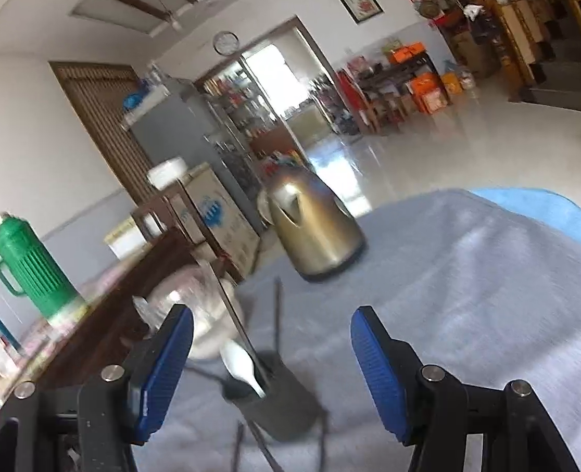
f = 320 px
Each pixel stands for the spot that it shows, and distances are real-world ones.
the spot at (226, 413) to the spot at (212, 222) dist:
6.1 feet
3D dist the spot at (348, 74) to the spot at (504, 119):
7.7 feet
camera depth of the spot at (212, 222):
7.2 feet
